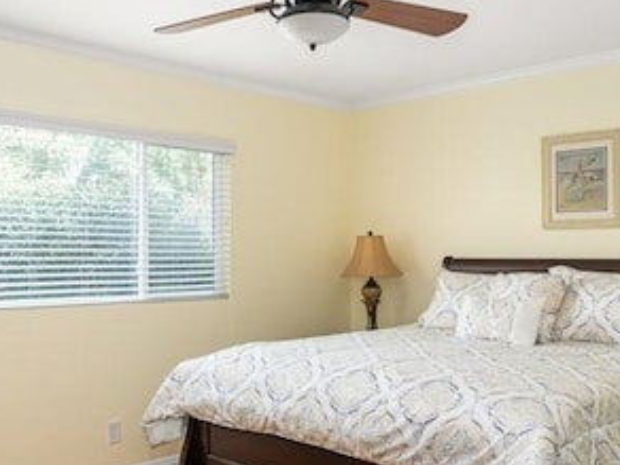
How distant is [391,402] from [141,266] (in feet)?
6.73

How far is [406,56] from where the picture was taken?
4.18 meters

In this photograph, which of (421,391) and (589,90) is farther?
(589,90)

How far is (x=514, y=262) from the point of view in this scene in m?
4.51

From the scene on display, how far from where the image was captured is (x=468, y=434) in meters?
2.33

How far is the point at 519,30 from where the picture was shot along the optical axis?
12.4 ft

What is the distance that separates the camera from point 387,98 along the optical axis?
5220 millimetres

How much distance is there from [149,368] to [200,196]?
111cm

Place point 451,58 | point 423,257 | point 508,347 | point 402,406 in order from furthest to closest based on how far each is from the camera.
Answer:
point 423,257 > point 451,58 > point 508,347 > point 402,406

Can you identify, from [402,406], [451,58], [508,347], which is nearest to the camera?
[402,406]

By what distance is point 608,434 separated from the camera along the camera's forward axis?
8.21 ft

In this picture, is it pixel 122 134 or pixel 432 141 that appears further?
pixel 432 141

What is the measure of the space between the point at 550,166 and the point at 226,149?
1953 millimetres

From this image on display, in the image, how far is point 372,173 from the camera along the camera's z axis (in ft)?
17.6

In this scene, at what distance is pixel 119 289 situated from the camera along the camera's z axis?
401 cm

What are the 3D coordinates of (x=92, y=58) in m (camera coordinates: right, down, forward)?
(-1.19, -0.95, 3.82)

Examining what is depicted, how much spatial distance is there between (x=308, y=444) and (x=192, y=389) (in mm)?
624

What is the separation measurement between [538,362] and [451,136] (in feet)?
7.17

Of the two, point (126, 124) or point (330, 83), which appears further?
point (330, 83)

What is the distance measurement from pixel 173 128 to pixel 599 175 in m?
2.46

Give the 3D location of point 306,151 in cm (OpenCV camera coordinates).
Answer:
(-4, -57, 511)

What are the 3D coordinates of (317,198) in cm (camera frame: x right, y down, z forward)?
(4, -24, 519)

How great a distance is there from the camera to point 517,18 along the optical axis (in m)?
3.59
